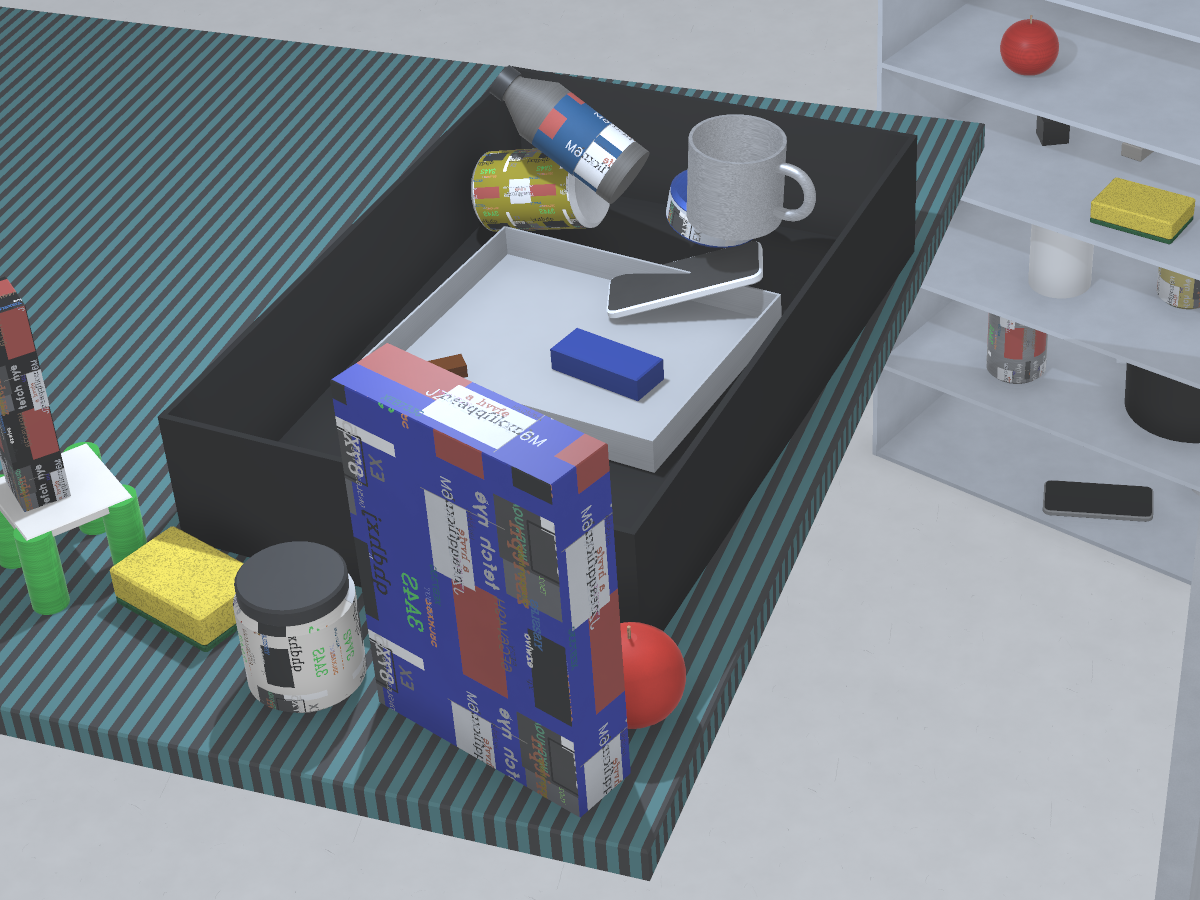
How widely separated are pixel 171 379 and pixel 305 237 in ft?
0.803

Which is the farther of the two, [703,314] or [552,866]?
[552,866]

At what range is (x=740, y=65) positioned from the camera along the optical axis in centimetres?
423.7

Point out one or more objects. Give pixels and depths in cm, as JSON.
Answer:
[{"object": "phone", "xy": [686, 286], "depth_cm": 208.4}, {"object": "tray", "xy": [570, 293], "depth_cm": 214.1}]

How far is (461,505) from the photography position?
60.27 inches

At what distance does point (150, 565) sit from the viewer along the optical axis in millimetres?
1818

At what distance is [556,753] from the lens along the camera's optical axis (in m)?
1.604

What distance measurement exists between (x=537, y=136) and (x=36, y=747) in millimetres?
1225

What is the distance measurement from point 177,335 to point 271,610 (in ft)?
1.749

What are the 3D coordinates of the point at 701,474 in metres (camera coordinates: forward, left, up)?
(1.777, -0.075, -0.018)

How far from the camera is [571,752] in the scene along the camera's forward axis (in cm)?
159.0

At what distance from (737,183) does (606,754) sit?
593mm

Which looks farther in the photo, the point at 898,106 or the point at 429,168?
the point at 898,106

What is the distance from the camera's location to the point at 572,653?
5.060 ft

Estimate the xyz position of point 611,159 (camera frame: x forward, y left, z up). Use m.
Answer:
(2.076, -0.010, 0.252)

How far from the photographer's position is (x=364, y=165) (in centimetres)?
236.0

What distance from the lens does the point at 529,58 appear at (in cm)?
430.5

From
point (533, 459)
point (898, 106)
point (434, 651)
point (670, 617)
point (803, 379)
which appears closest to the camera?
point (533, 459)
